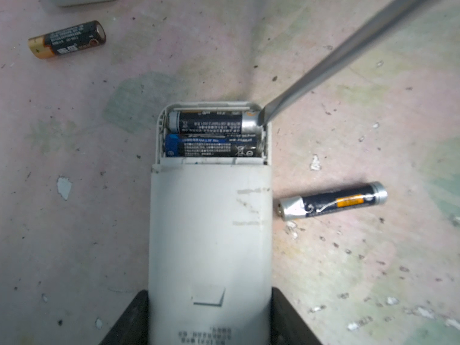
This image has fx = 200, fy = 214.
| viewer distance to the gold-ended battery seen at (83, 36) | 114 mm |
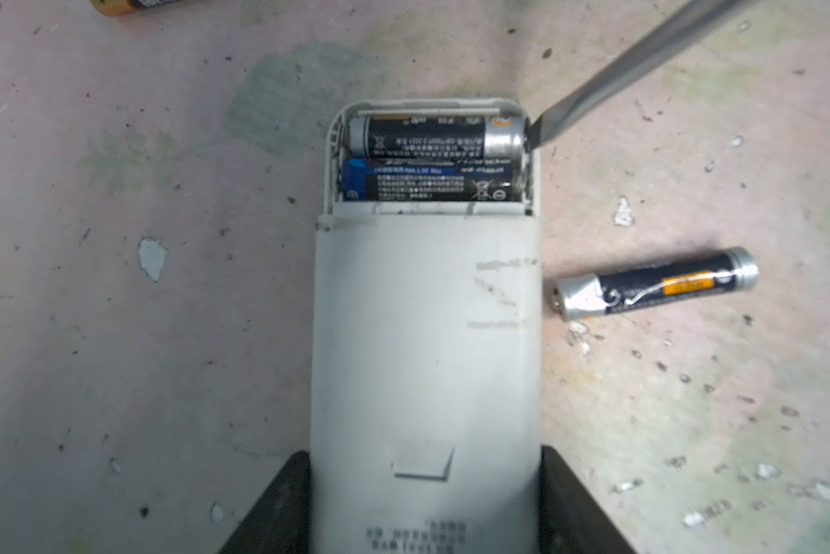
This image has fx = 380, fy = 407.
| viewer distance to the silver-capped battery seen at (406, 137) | 95 mm |
